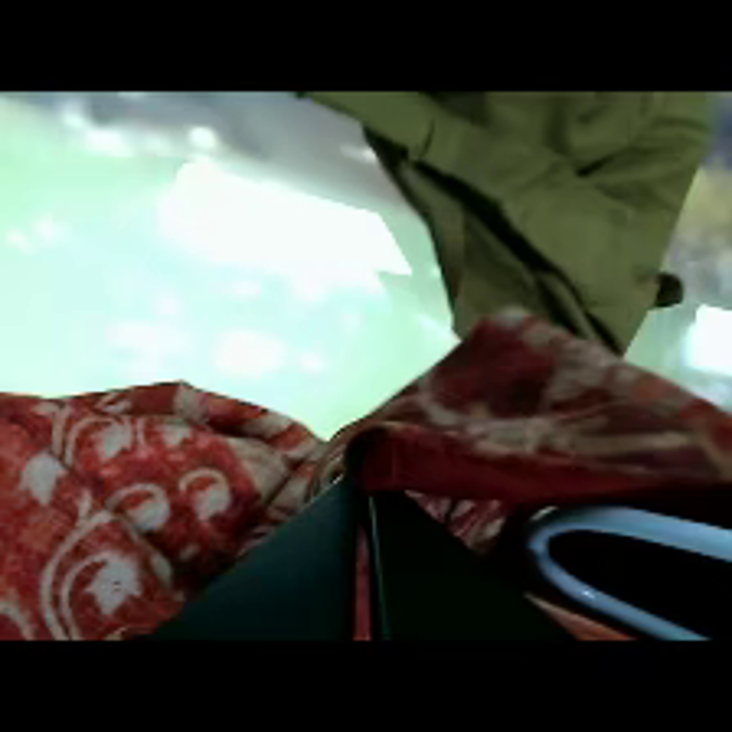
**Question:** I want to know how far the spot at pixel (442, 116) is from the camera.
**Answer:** It's roughly 426 millimeters from the lens.

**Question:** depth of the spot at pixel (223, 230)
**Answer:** Roughly 384 millimeters.

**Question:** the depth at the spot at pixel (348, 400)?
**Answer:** I'd say 403 millimeters.

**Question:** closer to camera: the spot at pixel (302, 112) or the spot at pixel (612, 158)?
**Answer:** The spot at pixel (302, 112) sits closer.

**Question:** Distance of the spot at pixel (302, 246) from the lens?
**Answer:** 399 millimeters, roughly.

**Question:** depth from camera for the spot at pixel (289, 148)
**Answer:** Its depth is about 399 millimeters.

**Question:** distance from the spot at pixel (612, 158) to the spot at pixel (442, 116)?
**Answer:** I'd say 114 millimeters.

